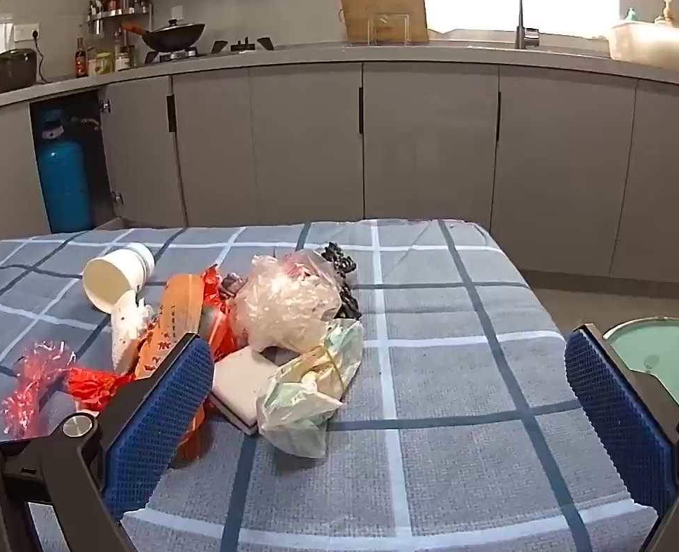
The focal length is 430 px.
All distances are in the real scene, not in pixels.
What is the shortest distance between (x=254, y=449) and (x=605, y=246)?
1297 mm

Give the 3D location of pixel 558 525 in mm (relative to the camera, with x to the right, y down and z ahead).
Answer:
(129, 163, 213)

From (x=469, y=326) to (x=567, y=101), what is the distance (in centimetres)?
98.4

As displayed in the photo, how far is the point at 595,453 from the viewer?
256 mm

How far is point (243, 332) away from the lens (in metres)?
0.35

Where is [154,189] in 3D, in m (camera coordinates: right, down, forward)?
(-0.829, -0.357, 1.780)

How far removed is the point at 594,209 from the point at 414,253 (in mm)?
916

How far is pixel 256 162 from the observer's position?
152.9cm

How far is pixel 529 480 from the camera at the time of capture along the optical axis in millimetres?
250

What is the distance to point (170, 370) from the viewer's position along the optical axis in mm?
97

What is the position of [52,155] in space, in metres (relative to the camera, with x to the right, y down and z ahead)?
(-1.298, -0.471, 1.570)

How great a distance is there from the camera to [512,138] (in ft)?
3.82

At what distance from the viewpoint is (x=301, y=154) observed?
144.7 centimetres

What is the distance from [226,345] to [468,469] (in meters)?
0.21

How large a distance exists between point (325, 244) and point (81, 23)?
2.35 metres

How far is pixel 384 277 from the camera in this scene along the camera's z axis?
20.38 inches

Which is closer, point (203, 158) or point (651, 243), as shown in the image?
point (651, 243)

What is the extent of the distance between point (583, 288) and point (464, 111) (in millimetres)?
717

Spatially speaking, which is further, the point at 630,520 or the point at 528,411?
the point at 528,411

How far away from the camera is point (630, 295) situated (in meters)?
1.25

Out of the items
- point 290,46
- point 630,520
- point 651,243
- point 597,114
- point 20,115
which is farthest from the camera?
point 290,46

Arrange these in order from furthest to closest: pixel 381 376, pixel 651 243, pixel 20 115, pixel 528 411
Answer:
pixel 20 115
pixel 651 243
pixel 381 376
pixel 528 411

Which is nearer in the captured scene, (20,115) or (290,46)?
(20,115)
